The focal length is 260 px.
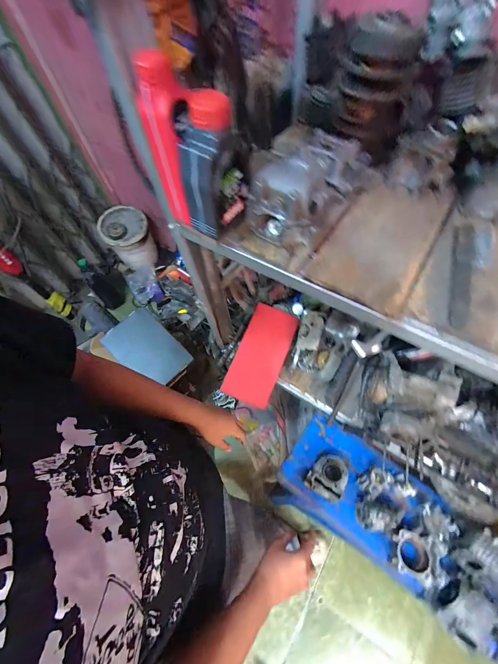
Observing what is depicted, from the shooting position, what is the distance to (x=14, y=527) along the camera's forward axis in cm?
17.5

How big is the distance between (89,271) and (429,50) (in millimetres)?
1739

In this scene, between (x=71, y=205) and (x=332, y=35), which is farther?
(x=71, y=205)

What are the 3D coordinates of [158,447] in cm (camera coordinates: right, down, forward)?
(-12.3, 15.8, 35.7)

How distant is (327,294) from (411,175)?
0.331 meters

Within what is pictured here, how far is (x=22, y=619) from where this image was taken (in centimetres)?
15.7

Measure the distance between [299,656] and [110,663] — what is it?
1.240 metres

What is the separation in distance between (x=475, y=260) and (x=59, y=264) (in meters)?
2.093

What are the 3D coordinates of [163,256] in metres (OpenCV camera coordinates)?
(-0.554, -0.484, 1.790)

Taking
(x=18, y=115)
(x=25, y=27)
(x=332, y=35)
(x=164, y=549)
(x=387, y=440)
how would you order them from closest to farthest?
(x=164, y=549), (x=332, y=35), (x=387, y=440), (x=25, y=27), (x=18, y=115)

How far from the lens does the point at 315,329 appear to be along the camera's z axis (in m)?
0.903

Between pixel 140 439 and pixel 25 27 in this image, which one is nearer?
pixel 140 439

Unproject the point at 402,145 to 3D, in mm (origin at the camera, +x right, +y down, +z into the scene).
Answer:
(304, -365, 533)

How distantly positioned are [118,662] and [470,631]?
822 millimetres

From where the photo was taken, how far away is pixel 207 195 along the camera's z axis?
457mm

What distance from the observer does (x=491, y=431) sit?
0.819m

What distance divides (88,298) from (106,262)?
36.3 centimetres

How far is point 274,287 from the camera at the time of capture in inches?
40.72

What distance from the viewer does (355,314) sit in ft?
1.477

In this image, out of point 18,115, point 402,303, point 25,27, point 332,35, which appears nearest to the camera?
point 402,303

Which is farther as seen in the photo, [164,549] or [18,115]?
[18,115]

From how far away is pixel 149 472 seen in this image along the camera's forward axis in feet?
1.048

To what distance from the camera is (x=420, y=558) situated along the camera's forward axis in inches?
26.15
